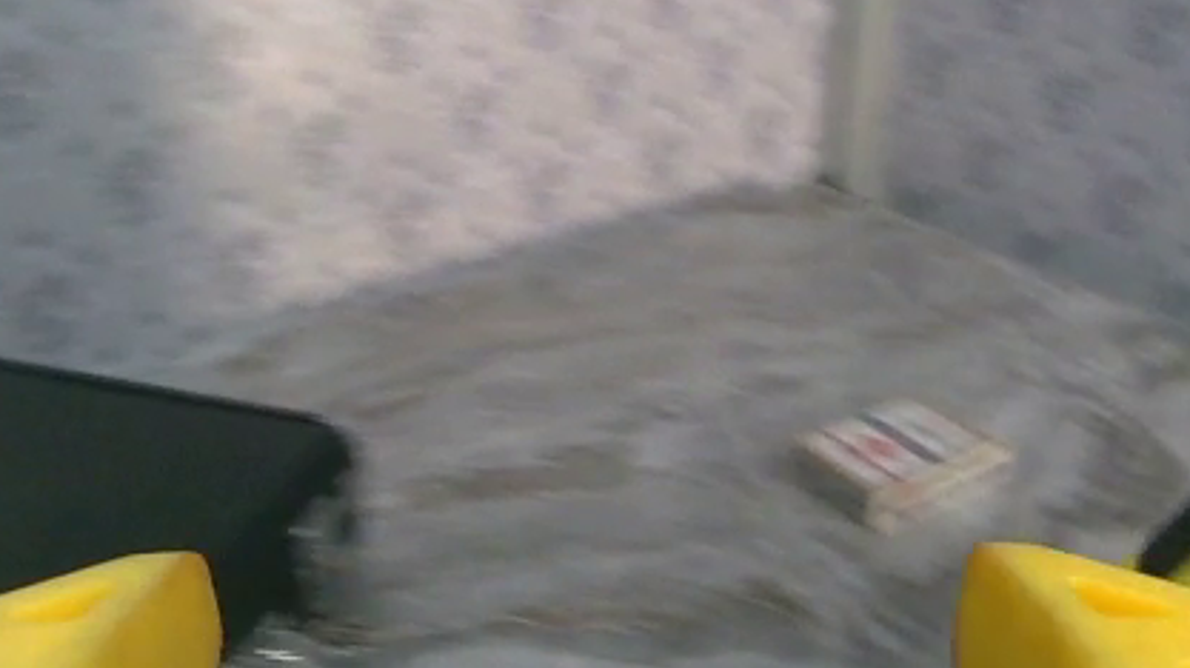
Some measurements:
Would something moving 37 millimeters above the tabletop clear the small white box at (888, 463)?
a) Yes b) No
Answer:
a
